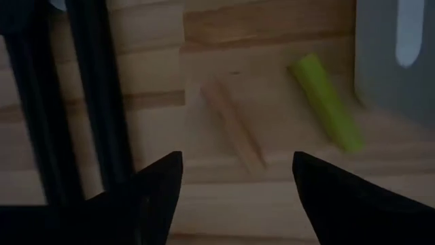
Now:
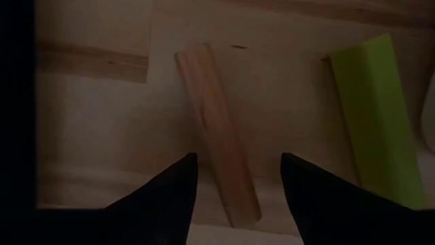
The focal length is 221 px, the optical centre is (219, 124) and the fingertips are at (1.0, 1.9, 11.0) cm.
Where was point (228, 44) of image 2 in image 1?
[228, 72]
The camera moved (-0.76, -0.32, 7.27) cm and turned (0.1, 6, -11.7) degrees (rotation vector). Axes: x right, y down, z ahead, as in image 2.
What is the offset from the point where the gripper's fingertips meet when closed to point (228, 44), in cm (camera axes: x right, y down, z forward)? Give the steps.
In image 1: (228, 72)
Lens distortion: small
Corrected for the turn = (228, 72) rotated by (-0.1, -6, 11.7) degrees = (215, 73)
Shift in y = 73 - 44 = 29 px
Pixels from centre = 73 - 124 = -51 px
Depth = (focal length * move down - pixels from centre * move ahead) / shift = (221 * (-0.32) - (-51) * 7.27) / 29 = (-70.72 - (-370.77)) / 29 = 300.05 / 29 = 10.3 cm
Right of the camera = (x - centre x) * depth / focal length = (228 - 219) * 10.3 / 221 = 0.4 cm
Down from the camera = (y - centre y) * depth / focal length = (44 - 124) * 10.3 / 221 = -3.7 cm
Offset = (right, down, depth) - fingertips = (0.4, -3.7, 10.3) - (1.0, 1.9, 11.0) = (-0.6, -5.6, -0.7) cm
Would closing now pinch that exact spot? no
